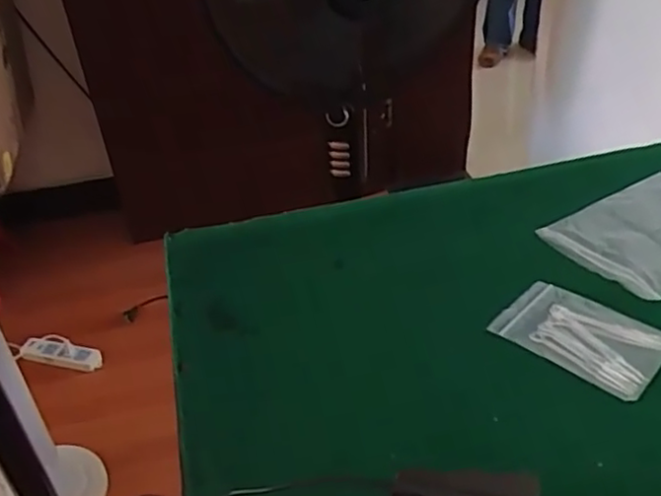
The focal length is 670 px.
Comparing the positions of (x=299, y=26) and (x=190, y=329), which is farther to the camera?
(x=299, y=26)

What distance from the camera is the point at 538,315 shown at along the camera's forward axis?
0.54m

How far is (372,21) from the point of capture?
862 millimetres

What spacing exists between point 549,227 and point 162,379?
1.18 meters

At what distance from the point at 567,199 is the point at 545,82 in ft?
1.81

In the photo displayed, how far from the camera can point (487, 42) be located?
8.766 feet

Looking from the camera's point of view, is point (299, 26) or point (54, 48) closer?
point (299, 26)

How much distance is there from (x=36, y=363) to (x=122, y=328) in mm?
210

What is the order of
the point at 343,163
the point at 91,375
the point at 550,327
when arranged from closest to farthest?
the point at 550,327 → the point at 343,163 → the point at 91,375

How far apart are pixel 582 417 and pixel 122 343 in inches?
53.29

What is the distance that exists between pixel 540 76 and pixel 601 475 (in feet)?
2.79

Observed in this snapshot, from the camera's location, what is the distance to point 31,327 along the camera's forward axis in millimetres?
1685

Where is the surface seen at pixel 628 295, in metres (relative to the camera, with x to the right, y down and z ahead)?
(0.247, 0.039, 0.549)

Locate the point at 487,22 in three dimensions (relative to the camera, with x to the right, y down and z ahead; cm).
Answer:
(62.7, -90.0, 265.7)

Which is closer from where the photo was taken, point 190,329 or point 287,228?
point 190,329

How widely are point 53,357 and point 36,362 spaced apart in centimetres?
4.3

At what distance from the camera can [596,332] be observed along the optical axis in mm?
521

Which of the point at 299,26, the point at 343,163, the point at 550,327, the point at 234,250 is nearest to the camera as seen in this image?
the point at 550,327

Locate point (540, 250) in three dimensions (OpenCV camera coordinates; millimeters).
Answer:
(191, 3, 605)

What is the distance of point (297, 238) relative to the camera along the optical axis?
0.66 metres

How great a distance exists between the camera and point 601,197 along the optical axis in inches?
26.18

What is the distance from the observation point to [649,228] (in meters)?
0.62

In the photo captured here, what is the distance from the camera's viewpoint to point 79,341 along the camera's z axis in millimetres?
1608
